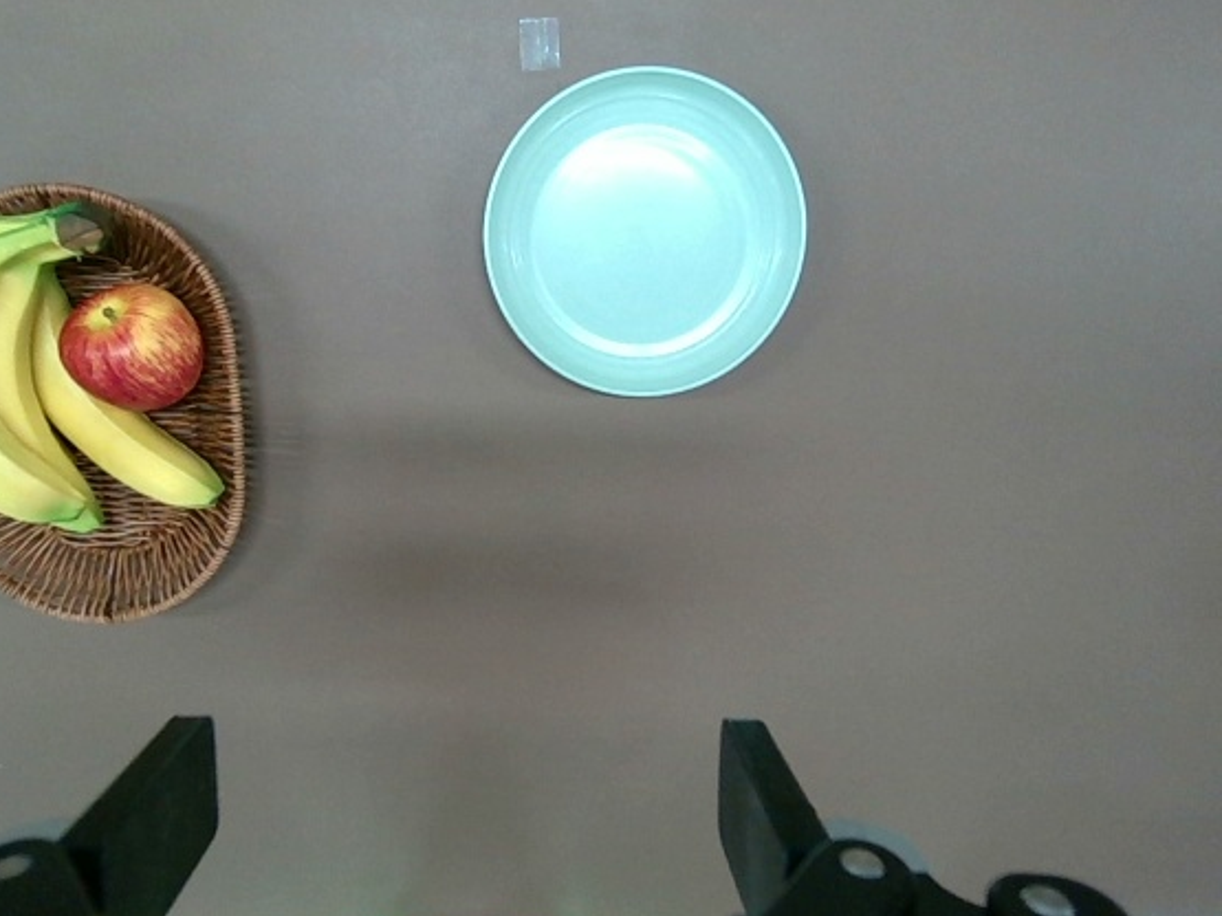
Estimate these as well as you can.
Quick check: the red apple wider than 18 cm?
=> No
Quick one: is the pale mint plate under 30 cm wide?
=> Yes
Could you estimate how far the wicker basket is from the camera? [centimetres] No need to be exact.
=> 57
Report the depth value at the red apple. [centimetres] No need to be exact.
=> 49
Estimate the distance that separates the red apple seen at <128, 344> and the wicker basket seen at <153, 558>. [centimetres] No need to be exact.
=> 16
